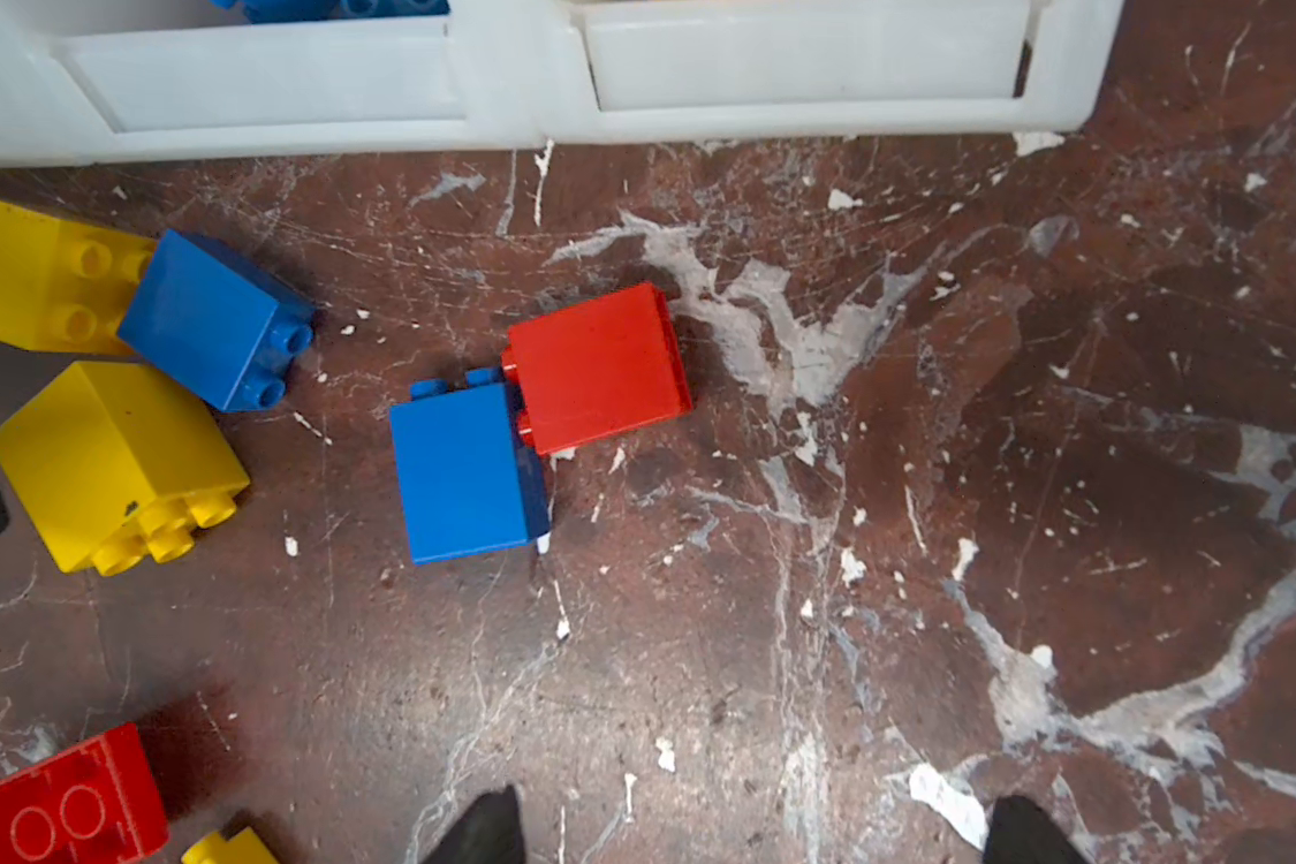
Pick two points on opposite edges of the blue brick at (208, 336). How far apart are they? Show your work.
Real span ≈ 3.5 cm
Edge pixels: (179, 381), (255, 267)
Span in pixels = √((255 − 179)² + (381 − 267)²) = 137 px
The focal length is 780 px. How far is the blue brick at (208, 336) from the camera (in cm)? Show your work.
Distance from the camera = focal length × real span / span in pixels = 780 × 3.5 / 137 = 19.9 cm
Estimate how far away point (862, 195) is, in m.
0.199
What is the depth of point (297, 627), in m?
0.218
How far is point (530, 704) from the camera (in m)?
0.210
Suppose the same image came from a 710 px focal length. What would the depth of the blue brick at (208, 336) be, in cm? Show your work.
Distance from the camera = focal length × real span / span in pixels = 710 × 3.5 / 137 = 18.1 cm
